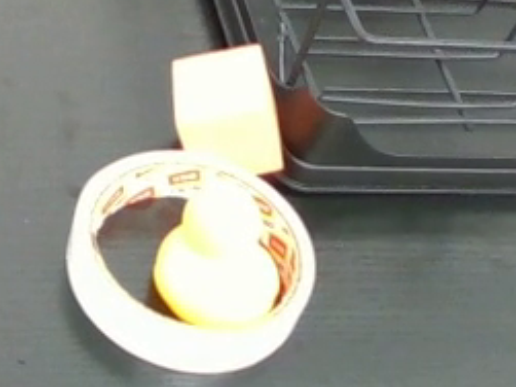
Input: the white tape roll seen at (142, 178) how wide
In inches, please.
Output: Looks like 3.7 in.
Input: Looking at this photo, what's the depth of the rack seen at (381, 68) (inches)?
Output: Roughly 22.0 in from the viewpoint.
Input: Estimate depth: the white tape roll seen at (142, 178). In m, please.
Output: I'd estimate 0.497 m.
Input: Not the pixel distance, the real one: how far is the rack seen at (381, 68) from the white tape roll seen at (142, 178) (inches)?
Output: Around 5.2 in, point to point.
